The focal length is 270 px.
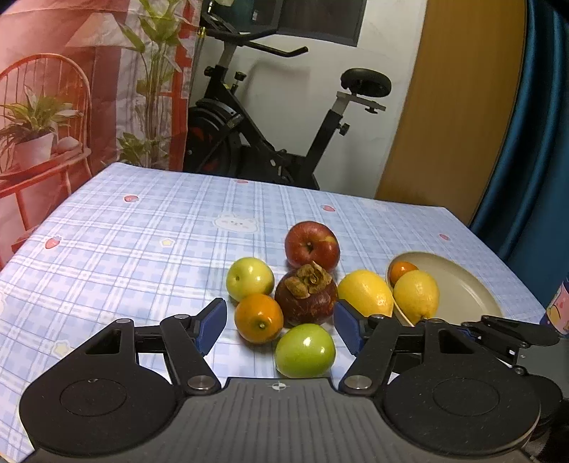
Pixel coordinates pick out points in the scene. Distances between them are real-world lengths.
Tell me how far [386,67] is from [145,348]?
4.407 ft

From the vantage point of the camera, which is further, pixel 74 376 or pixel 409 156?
pixel 409 156

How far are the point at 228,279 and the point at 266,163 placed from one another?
96.2 centimetres

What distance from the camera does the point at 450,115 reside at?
1.842 feet

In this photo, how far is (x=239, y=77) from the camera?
102.0 cm

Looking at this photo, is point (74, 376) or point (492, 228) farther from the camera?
point (492, 228)

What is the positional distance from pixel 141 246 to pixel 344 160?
1.15 metres

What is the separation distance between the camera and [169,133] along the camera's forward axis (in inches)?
35.58

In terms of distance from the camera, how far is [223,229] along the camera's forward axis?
339 mm

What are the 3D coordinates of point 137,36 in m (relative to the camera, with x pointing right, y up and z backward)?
(-0.456, 0.639, -0.548)

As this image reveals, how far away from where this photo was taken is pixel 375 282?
228mm

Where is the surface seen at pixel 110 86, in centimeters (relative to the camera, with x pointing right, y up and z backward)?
(-52.3, 46.4, -57.2)

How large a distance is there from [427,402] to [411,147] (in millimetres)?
728

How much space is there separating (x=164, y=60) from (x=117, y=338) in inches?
38.43

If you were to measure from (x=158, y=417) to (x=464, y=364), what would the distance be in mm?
85

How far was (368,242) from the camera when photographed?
38.4 centimetres

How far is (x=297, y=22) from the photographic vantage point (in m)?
1.06

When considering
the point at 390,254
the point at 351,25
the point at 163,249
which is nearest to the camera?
the point at 163,249

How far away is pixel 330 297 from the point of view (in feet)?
0.69

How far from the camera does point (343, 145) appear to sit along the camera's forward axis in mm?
1220

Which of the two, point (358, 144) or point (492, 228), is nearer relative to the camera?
point (492, 228)

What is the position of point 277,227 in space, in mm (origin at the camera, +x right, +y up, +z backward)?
(-8, 18, -369)

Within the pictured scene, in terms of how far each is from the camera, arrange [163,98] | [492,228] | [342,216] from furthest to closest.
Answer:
[163,98], [492,228], [342,216]
